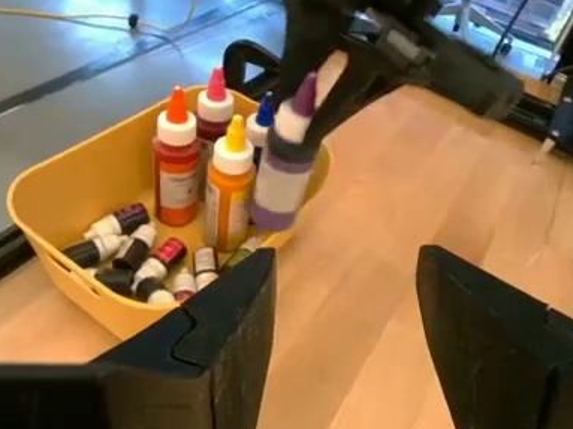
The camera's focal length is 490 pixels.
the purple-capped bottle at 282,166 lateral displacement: Left: 3 cm
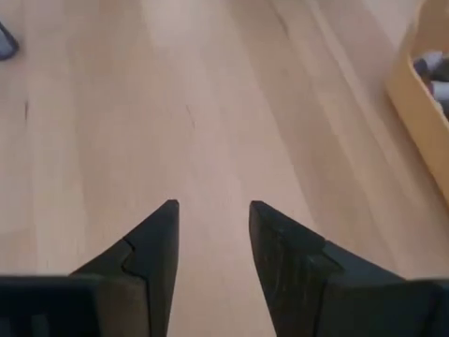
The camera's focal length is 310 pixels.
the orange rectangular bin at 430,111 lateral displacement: Right: 17 cm
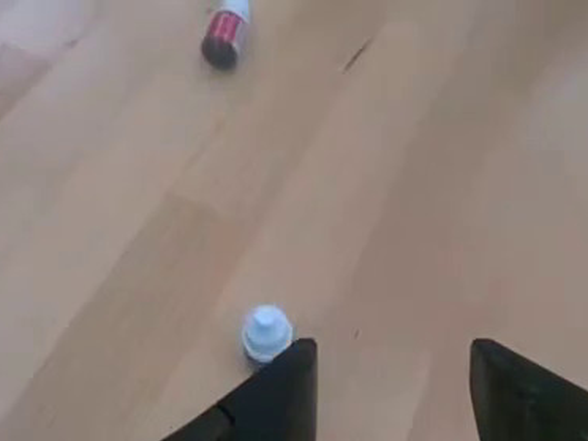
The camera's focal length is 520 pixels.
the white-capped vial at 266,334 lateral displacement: Left: 4 cm
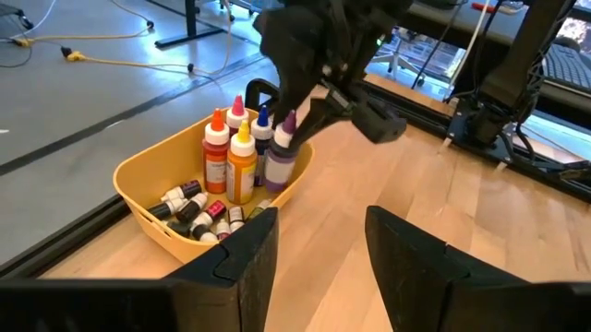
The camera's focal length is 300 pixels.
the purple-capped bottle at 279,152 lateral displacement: Left: 3 cm
